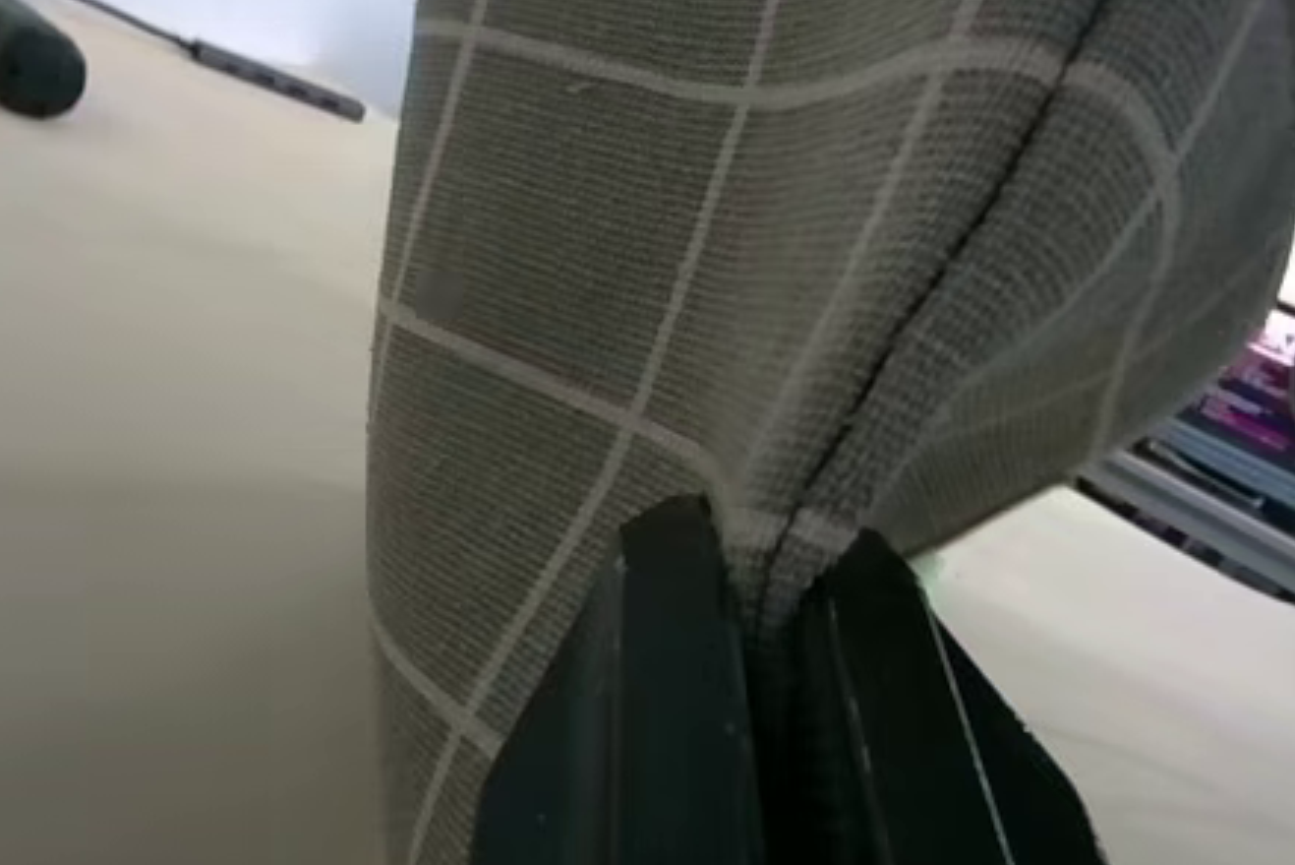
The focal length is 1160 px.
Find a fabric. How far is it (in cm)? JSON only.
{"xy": [936, 284], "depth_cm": 7.8}
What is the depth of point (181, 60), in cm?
55.4
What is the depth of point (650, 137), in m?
0.122
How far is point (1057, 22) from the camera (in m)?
0.079
